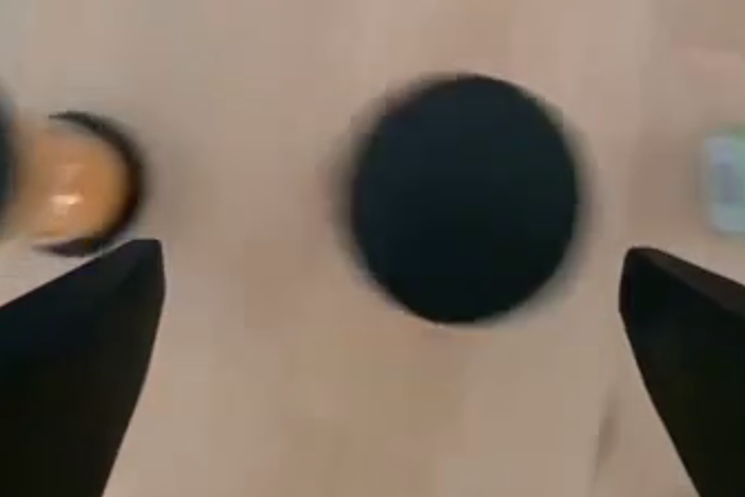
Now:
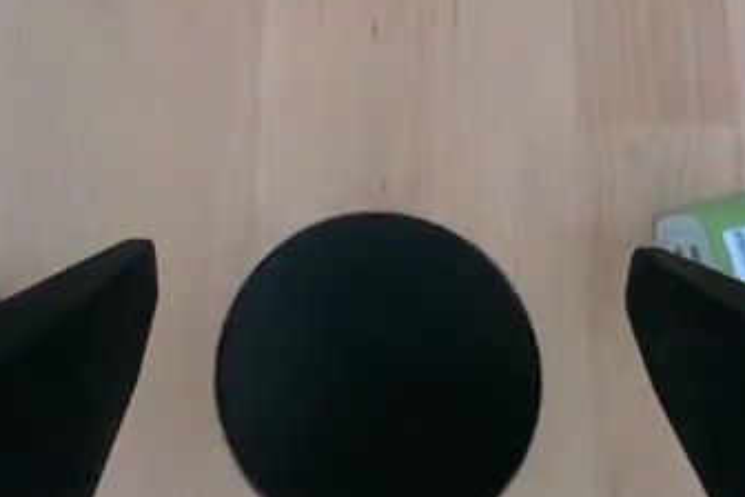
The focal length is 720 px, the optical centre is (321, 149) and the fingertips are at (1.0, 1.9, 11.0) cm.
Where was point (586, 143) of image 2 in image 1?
[652, 63]
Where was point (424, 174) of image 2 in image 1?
[504, 69]
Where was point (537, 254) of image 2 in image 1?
[593, 151]
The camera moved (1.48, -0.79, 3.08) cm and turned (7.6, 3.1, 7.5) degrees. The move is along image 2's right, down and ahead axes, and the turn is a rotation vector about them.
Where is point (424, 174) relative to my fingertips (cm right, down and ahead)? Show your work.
Same point in image 1: (504, 69)
Lens distortion: small
Corrected for the turn = (504, 69) rotated by (-7.6, -3.1, -7.5) degrees = (456, 145)
Parallax in x = 456 − 424 = 32 px
Pixels from centre = 456 − 321 = 135 px
Depth = (focal length × move right − pixels from centre × move ahead) ÷ parallax = (720 × 1.48 − 135 × 3.08) ÷ 32 = (1065.6 − 415.8) ÷ 32 = 649.8 ÷ 32 = 20.3 cm
Right of the camera = (x − centre x) × depth ÷ focal length = (424 − 321) × 20.3 ÷ 720 = 2.9 cm
Down from the camera = (y − centre y) × depth ÷ focal length = (174 − 149) × 20.3 ÷ 720 = 0.7 cm
From the fingertips = (right, down, depth) − fingertips = (2.9, 0.7, 20.3) − (1.0, 1.9, 11.0) = (1.9, -1.2, 9.3) cm
Would the fingertips close on that exact spot? no
